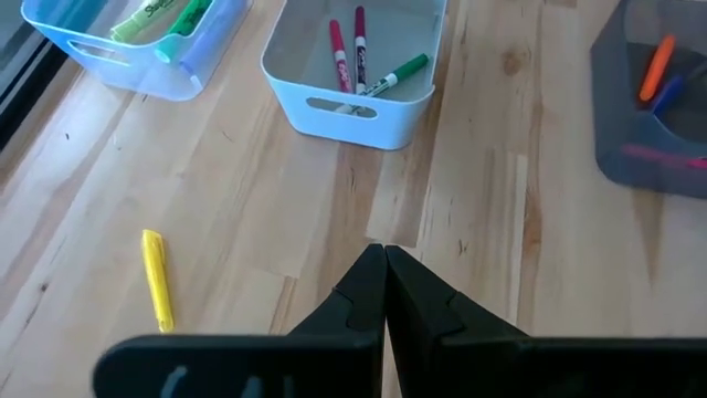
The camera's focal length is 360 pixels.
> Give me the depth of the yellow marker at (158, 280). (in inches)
The z-distance from the camera to the yellow marker at (158, 280) is 11.3 inches.
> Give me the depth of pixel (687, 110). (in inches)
The z-distance from the camera to pixel (687, 110) is 13.7 inches.
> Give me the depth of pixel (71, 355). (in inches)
The z-distance from the camera to pixel (71, 355) is 10.7 inches.
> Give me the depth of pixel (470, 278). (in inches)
The z-distance from the camera to pixel (470, 278) is 11.5 inches.
